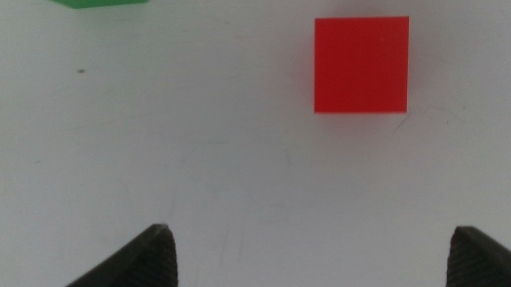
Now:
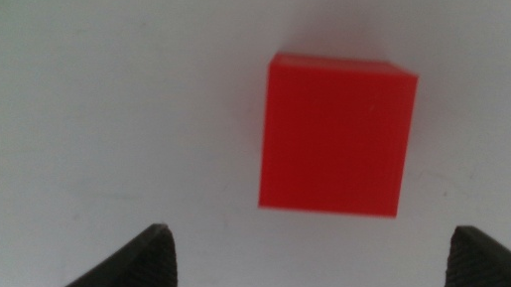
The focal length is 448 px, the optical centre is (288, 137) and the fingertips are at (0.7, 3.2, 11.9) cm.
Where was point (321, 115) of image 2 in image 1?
[350, 48]
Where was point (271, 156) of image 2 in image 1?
[320, 78]
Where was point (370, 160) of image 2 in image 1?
[384, 75]
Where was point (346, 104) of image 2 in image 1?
[365, 39]
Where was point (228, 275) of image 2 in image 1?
[292, 199]
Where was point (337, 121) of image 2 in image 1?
[360, 51]
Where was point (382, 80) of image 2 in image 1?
[387, 22]
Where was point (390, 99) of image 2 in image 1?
[393, 34]
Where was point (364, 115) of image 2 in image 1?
[377, 46]
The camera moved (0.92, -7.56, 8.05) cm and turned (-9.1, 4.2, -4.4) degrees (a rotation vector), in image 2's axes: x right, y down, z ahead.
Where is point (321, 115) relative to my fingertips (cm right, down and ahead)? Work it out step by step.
In image 1: (350, 48)
Lens distortion: small
Without the rotation = (350, 48) rotated by (9.1, -4.2, 4.4) degrees = (328, -24)
Parallax in y = -24 - 115 = -139 px
Pixels from centre = -24 - 137 = -161 px
Depth = (focal length * move down - pixels from centre * move ahead) / parallax = (448 * (-7.56) - (-161) * 8.05) / (-139) = (-3386.88 - (-1296.05)) / (-139) = -2090.83 / (-139) = 15.0 cm
Right of the camera = (x - centre x) * depth / focal length = (321 - 288) * 15.0 / 448 = 1.1 cm
Down from the camera = (y - centre y) * depth / focal length = (115 - 137) * 15.0 / 448 = -0.7 cm
From the fingertips = (right, down, depth) - fingertips = (1.1, -0.7, 15.0) - (0.7, 3.2, 11.9) = (0.4, -3.9, 3.1) cm
Between the fingers? no
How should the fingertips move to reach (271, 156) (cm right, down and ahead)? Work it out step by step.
In image 1: (320, 78)
Lens distortion: small
Without the rotation = (320, 78) rotated by (9.1, -4.2, 4.4) degrees = (295, 5)
Parallax in y = 5 - 156 = -151 px
Pixels from centre = 5 - 137 = -132 px
Depth = (focal length * move down - pixels from centre * move ahead) / parallax = (448 * (-7.56) - (-132) * 8.05) / (-151) = (-3386.88 - (-1062.6)) / (-151) = -2324.28 / (-151) = 15.4 cm
Right of the camera = (x - centre x) * depth / focal length = (271 - 288) * 15.4 / 448 = -0.6 cm
Down from the camera = (y - centre y) * depth / focal length = (156 - 137) * 15.4 / 448 = 0.7 cm
From the fingertips = (right, down, depth) - fingertips = (-0.6, 0.7, 15.4) - (0.7, 3.2, 11.9) = (-1.3, -2.5, 3.5) cm
Between the fingers? no
